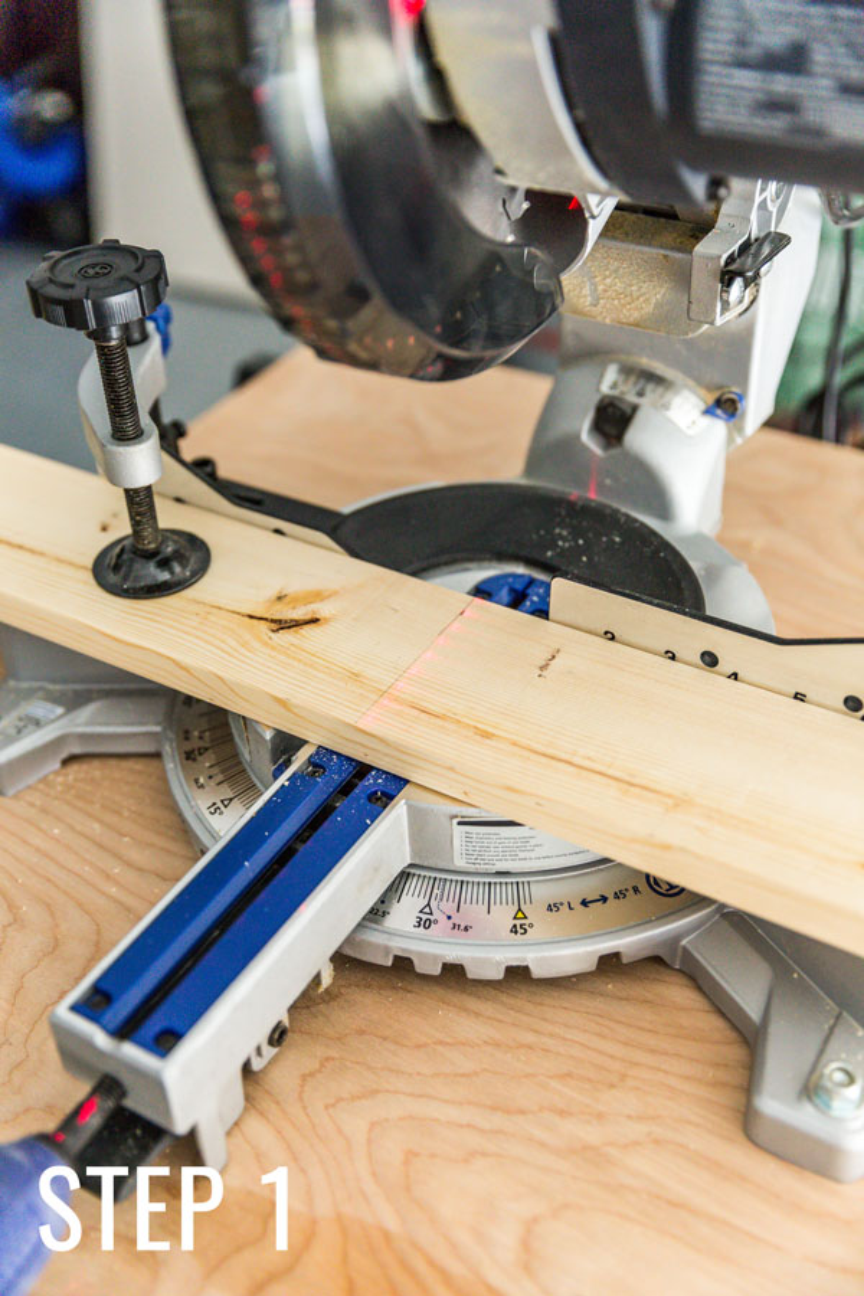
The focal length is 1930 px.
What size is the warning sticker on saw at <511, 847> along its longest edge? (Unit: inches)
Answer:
About 2.1 inches
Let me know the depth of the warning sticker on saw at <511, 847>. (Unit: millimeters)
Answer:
About 684 millimeters
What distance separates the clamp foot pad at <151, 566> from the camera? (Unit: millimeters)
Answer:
About 746 millimeters
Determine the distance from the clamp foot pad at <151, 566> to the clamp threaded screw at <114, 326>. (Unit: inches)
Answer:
About 5.0 inches
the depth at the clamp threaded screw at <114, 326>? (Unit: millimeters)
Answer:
About 644 millimeters
